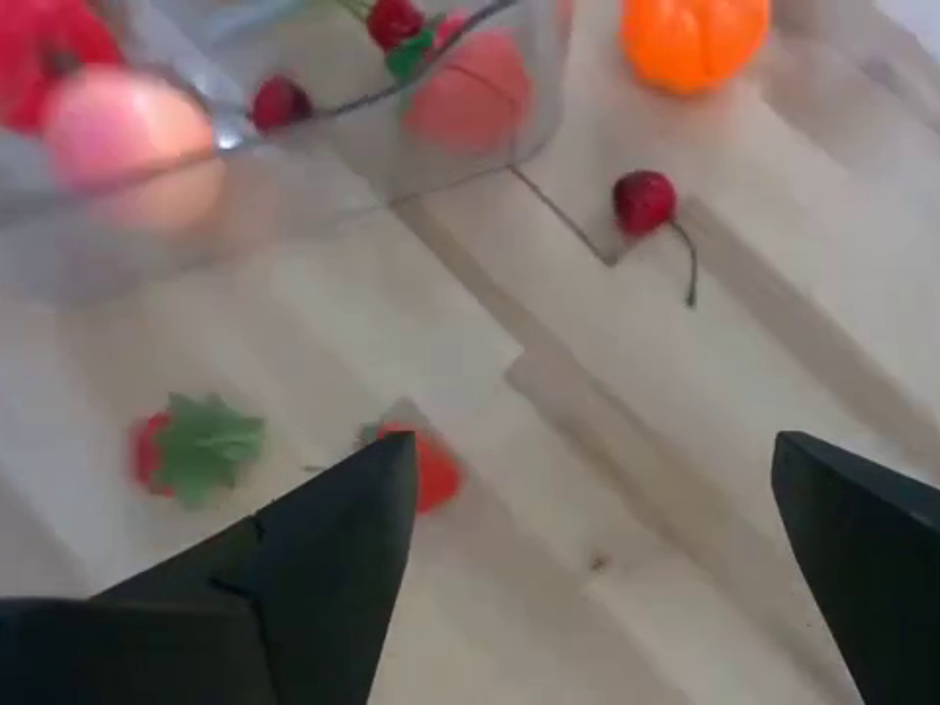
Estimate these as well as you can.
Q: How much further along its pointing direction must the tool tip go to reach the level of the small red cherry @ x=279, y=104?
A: 15.5 centimetres
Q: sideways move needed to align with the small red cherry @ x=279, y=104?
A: left: 11.3 centimetres
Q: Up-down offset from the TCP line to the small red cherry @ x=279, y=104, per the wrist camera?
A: up: 5.9 centimetres
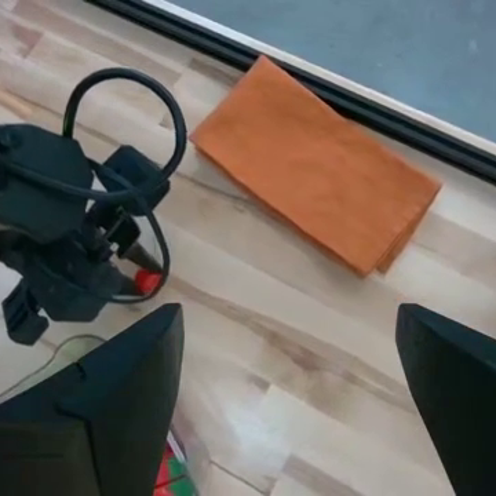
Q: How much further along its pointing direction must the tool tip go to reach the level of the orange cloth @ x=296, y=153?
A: 36.4 centimetres
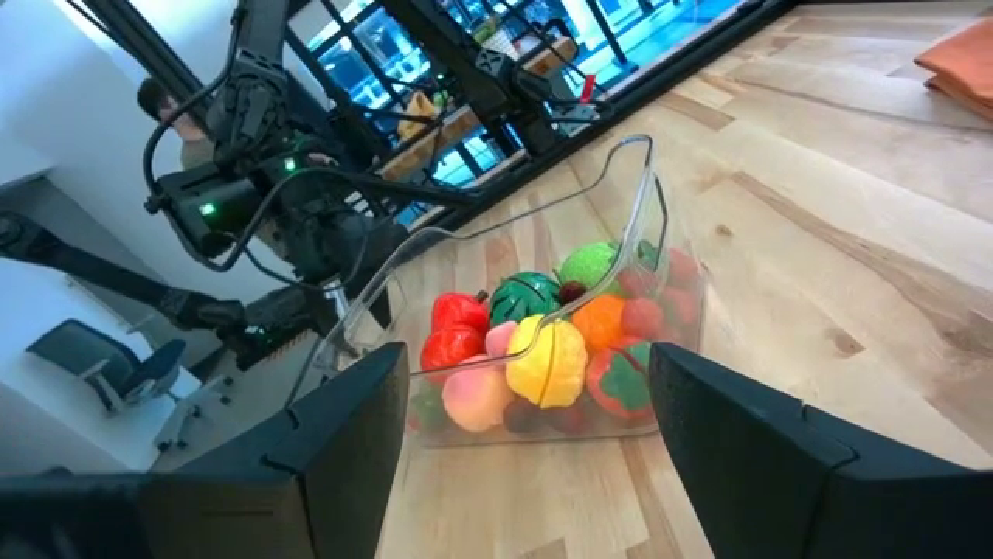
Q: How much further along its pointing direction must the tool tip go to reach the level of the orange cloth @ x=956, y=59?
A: 26.8 centimetres
